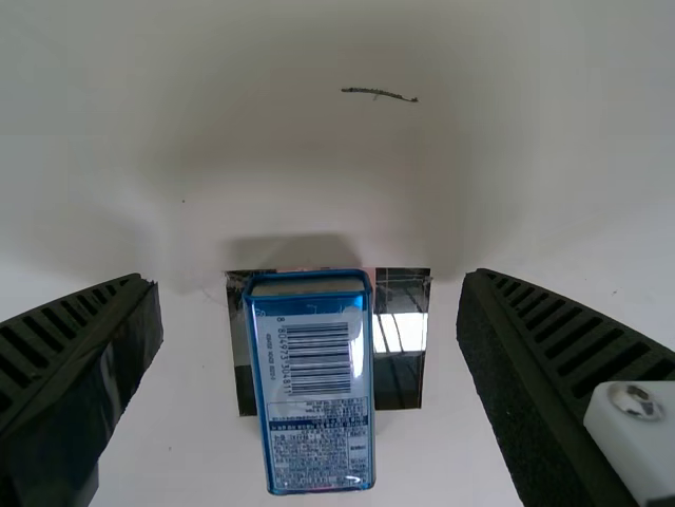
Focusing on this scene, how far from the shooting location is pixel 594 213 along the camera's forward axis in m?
0.135

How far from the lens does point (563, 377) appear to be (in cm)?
7.5

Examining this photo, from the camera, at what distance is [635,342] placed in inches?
3.08

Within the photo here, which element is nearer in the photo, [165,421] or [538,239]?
[538,239]

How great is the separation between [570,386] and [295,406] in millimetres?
84

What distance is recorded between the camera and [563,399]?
0.070m

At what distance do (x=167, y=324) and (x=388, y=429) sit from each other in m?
0.094

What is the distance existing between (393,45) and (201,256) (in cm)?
8.8

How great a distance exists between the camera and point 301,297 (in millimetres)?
120

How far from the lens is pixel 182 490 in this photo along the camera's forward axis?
0.558 feet

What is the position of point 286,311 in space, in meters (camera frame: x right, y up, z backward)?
(-0.015, -0.019, -0.120)

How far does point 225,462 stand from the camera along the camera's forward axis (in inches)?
6.51

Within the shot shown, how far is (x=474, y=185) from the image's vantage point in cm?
13.1

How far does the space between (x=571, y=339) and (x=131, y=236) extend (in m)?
0.127

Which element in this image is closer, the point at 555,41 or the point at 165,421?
the point at 555,41

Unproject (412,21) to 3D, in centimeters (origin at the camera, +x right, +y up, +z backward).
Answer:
(2.1, 6.3, -11.5)

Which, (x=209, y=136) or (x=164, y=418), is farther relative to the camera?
(x=164, y=418)

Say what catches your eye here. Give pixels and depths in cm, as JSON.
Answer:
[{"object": "glossy blue box", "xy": [317, 390], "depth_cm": 12.9}]
